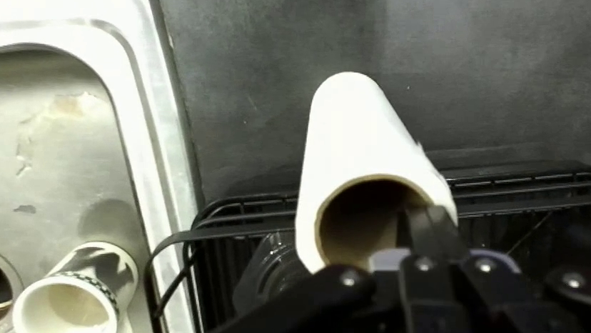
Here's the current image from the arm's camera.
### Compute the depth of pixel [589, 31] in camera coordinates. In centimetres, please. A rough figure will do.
Approximately 35cm.

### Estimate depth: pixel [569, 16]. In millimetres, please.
I'd estimate 347mm.

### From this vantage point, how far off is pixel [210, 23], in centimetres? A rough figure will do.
Pixel [210, 23] sits about 35cm away.

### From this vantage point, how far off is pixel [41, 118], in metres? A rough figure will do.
0.51m from the camera.

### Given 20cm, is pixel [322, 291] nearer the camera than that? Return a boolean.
True

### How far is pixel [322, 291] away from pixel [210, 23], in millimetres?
Estimated: 275mm.

